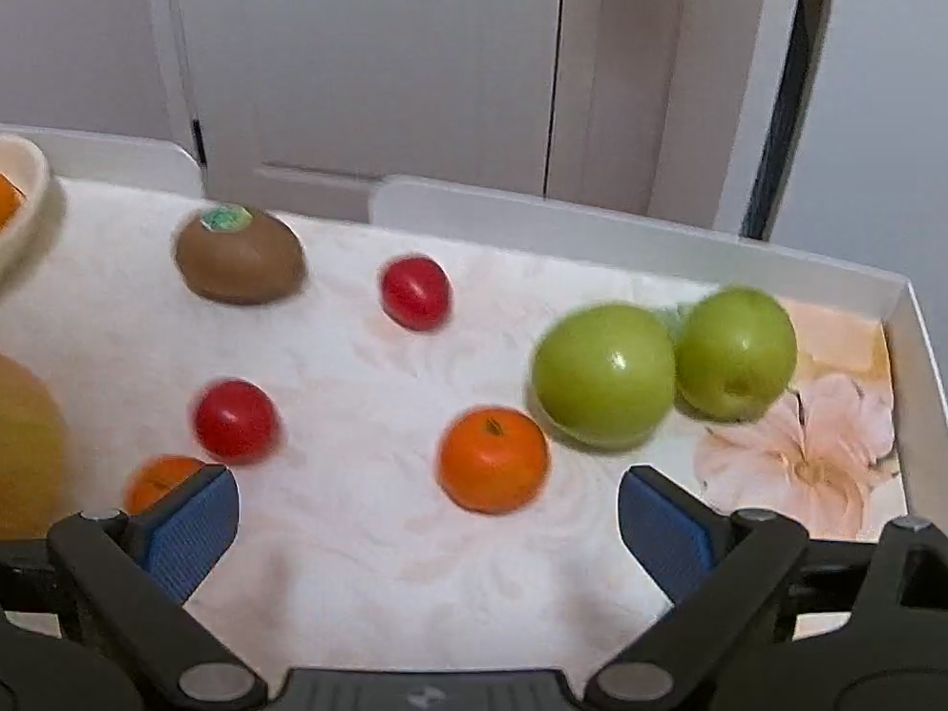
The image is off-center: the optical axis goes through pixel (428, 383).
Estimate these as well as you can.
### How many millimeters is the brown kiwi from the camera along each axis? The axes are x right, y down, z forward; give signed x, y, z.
(-80, -26, 306)

